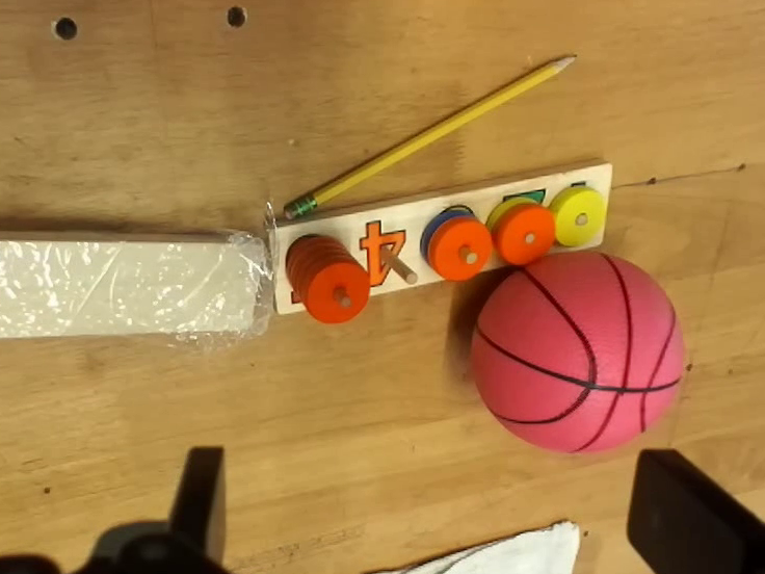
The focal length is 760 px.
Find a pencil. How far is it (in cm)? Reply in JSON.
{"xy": [305, 205], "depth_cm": 41.7}
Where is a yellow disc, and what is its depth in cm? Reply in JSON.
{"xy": [577, 205], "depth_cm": 45.2}
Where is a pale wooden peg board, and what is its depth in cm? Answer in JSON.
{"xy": [401, 215], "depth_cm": 43.0}
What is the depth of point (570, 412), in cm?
41.3
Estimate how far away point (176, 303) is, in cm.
40.8
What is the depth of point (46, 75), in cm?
35.7
